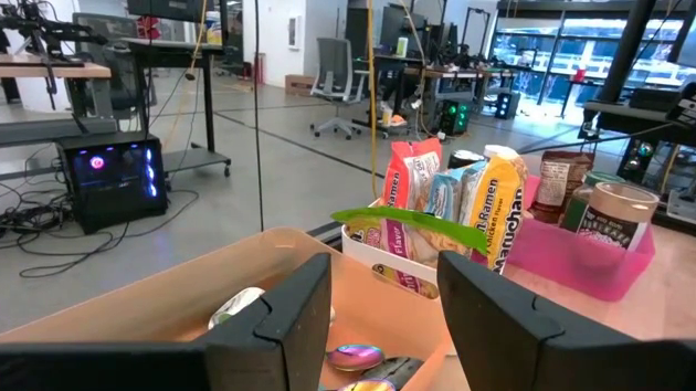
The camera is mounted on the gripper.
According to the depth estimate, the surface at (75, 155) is 1.82 m from the camera.
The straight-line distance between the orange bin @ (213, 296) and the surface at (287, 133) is 4.09 m.
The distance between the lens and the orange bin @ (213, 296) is 0.30 m.
